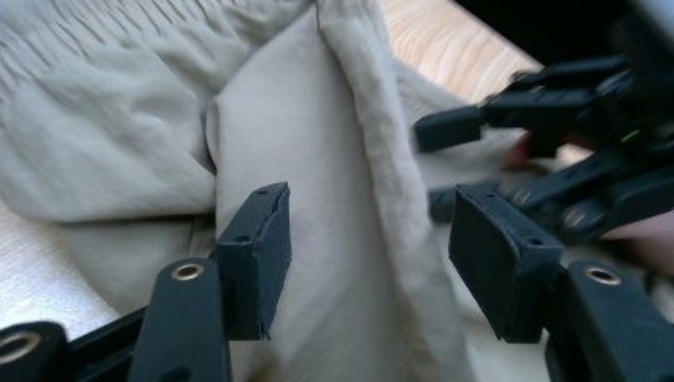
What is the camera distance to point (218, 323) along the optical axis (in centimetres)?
5.4

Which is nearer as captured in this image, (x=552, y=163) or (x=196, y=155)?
(x=196, y=155)

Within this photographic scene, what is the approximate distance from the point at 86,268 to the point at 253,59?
128 mm

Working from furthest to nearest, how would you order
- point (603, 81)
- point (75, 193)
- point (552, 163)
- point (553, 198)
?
point (552, 163)
point (603, 81)
point (553, 198)
point (75, 193)

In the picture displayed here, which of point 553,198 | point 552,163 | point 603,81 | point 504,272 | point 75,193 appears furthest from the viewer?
point 552,163

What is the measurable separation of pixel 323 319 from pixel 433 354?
0.124 feet

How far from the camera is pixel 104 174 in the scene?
129 mm

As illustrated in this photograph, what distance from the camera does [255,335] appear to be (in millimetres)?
75

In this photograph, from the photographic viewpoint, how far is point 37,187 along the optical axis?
11.6 cm

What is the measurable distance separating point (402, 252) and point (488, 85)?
10.12 inches

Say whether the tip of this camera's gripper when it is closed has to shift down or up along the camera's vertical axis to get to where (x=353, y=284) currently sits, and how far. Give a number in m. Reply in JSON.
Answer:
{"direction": "down", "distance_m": 0.027}

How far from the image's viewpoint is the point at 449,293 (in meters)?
0.104

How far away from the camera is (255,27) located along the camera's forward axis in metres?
0.206

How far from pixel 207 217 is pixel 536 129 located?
0.179m

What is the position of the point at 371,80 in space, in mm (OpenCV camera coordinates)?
(15, -50, 154)

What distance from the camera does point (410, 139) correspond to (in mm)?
218

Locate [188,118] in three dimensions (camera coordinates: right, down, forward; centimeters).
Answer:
(-7.5, -3.7, 17.4)

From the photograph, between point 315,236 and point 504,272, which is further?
point 315,236

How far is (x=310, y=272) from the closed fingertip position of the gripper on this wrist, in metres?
0.032

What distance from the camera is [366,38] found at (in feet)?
0.545

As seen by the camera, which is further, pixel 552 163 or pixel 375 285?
pixel 552 163

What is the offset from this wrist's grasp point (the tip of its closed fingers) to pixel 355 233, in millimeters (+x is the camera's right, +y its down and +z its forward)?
(-2, 9, 26)

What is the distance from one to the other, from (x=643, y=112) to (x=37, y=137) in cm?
25.0

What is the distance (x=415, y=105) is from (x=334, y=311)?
16.1cm

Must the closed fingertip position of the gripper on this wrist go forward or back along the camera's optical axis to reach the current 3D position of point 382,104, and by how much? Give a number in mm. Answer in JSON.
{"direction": "forward", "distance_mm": 32}

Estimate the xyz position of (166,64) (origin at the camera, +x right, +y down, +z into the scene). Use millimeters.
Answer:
(-90, -67, 181)

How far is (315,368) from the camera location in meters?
0.107
